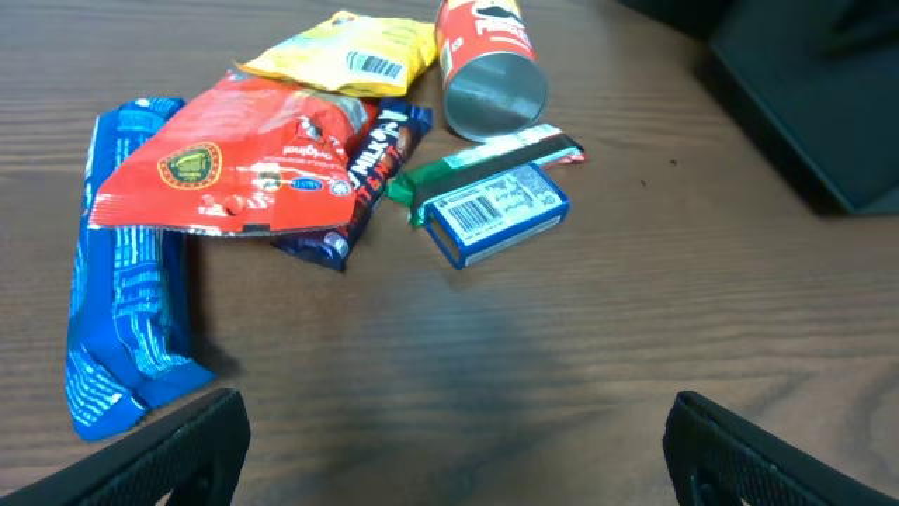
> To swap the can at [495, 79] and the blue packet at [132, 370], which way should someone at the camera slide the blue packet at [132, 370], right or left?
Right
> Suppose the frame gets spun around a half turn. Would the blue packet at [132, 370] then be to the left or right of the can at [495, 79]?
Right
